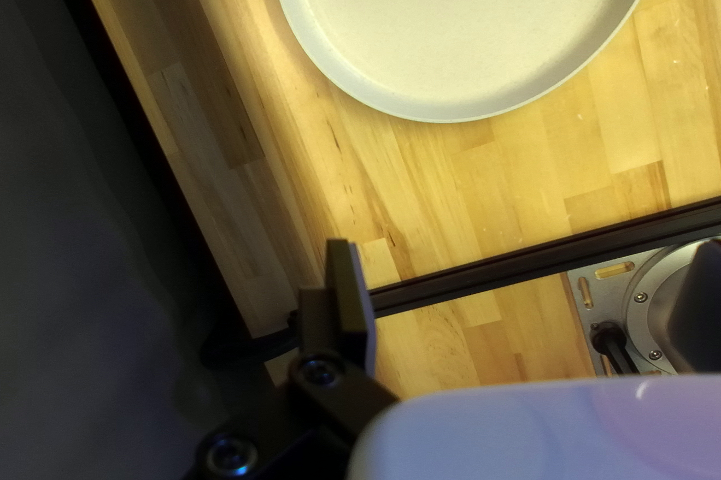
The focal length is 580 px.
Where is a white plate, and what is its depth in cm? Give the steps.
Pixel: (462, 30)
Opposite edges: (297, 39), (610, 39)
Apparent size = 610 − 297 = 313 px
True size ≈ 21.4 cm
Distance from the camera = focal length × true size / apparent size = 580 × 21.4 / 313 = 39.7 cm
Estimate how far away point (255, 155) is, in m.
0.490
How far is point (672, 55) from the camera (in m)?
0.400
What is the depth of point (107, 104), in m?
0.556
